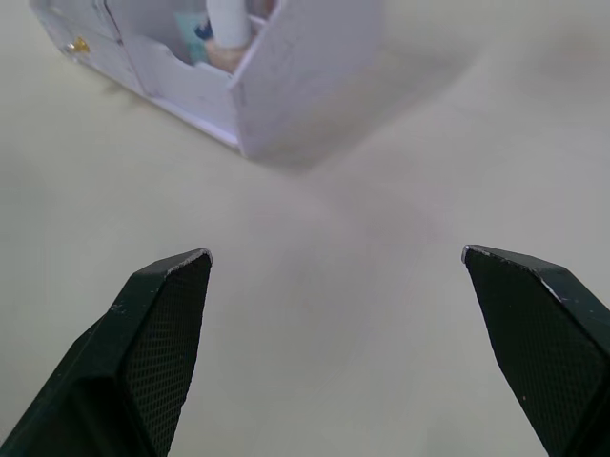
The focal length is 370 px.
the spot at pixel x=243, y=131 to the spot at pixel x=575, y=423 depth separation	8 in
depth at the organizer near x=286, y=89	11 in
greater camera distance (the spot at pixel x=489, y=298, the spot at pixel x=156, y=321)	the spot at pixel x=489, y=298
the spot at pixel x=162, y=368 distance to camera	3 in
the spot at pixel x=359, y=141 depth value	11 in
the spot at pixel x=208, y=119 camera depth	12 in
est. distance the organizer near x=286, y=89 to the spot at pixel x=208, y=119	3 in
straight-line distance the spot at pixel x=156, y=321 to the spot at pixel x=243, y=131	9 in
